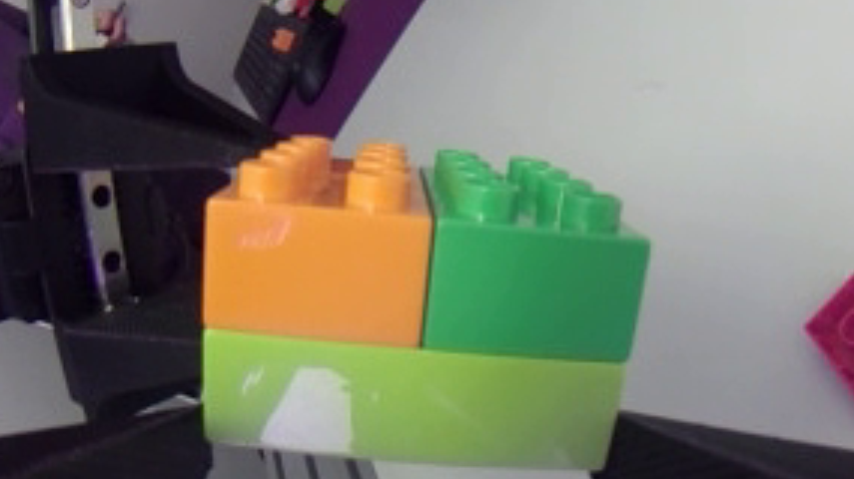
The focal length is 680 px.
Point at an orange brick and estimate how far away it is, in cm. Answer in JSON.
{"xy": [319, 223], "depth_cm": 9.2}
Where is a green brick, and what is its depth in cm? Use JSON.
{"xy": [537, 264], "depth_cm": 9.3}
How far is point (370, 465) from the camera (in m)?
0.464
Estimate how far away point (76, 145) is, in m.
0.149
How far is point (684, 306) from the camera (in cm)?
30.6
